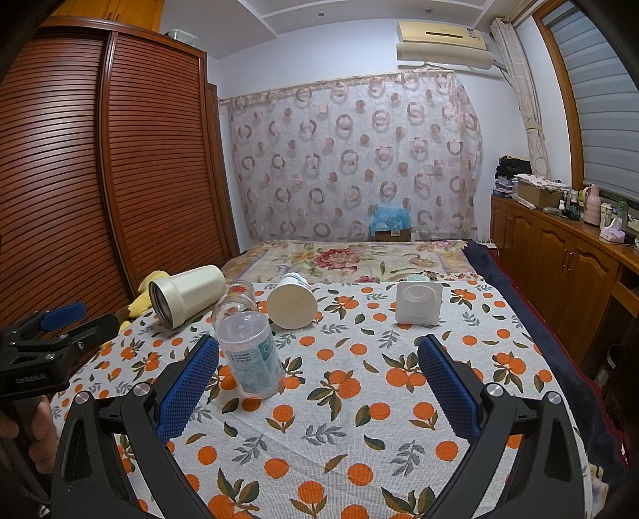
Query: gripper aperture needed for the white paper cup @ (x=291, y=305)?
a) 3 centimeters
b) 7 centimeters
c) 14 centimeters
d) 29 centimeters
Result: b
Query: For the wooden wardrobe @ (x=114, y=190) and the white paper cup @ (x=291, y=305), whose distance to the camera is larger?
a) the wooden wardrobe
b) the white paper cup
Result: a
